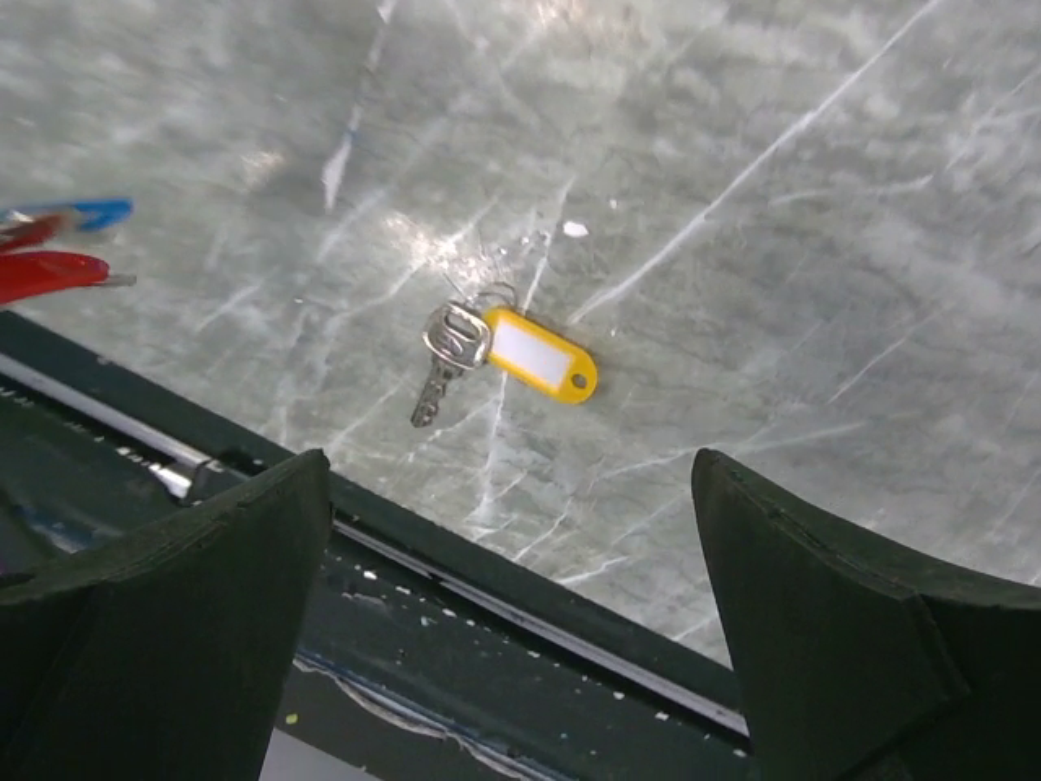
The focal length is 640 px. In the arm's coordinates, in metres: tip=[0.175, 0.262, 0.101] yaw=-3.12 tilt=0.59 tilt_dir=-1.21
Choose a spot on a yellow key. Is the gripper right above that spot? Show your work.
Yellow key: at (526, 350)
Going straight down, the gripper lands at: (568, 368)
Gap right in the picture ≈ -0.016 m
Gap up in the picture ≈ 0.004 m
Picture right, in the arm's axes = (cos(yaw), sin(yaw)) = (cos(-3.12), sin(-3.12)) = (-1.000, -0.022)
Picture up, in the arm's axes = (-sin(yaw), cos(yaw)) = (0.022, -1.000)
Move = gap right × picture right + gap up × picture up = -0.016 × (-1.000, -0.022) + 0.004 × (0.022, -1.000) = (0.016, -0.004) m
Goal = tip + move = (0.175, 0.262) + (0.016, -0.004) = (0.191, 0.258) m
Length of the move = √(0.016² + (-0.004)²) = 0.016 m
Lined up (within 0.02 m)? 0.016 < 0.02, so yes
